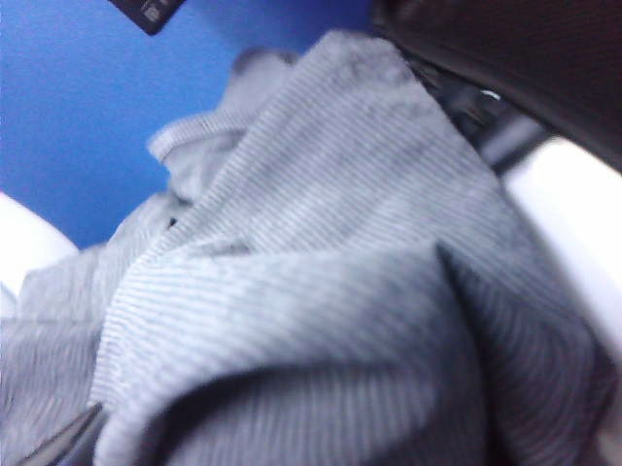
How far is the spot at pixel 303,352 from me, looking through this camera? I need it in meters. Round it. around 0.08 meters
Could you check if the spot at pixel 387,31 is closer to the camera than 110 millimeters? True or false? false
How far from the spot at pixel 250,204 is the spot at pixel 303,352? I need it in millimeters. around 68 millimeters
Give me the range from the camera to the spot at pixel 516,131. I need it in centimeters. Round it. around 17 centimeters
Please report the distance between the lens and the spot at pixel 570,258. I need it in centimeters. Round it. around 13 centimeters
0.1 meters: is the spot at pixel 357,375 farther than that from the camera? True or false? false
